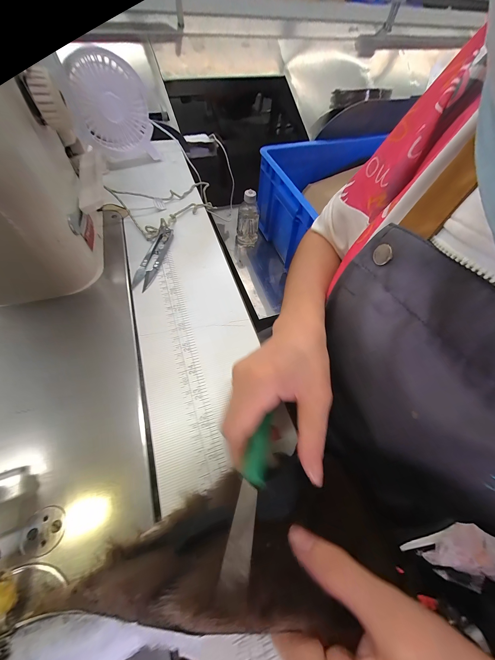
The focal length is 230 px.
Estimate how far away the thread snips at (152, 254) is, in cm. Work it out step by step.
Edge pixels: (165, 222), (132, 289)
Physical span ≈ 9.3 cm
Span in pixels = √((165 - 132)² + (289 - 222)²) = 75 px
Depth = focal length × physical span / span in pixels = 230 × 9.3 / 75 = 28.5 cm
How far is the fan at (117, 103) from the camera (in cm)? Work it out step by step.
Edge pixels: (94, 45), (117, 161)
Physical span ≈ 18.0 cm
Span in pixels = √((117 - 94)² + (161 - 45)²) = 118 px
Depth = focal length × physical span / span in pixels = 230 × 18.0 / 118 = 35.1 cm
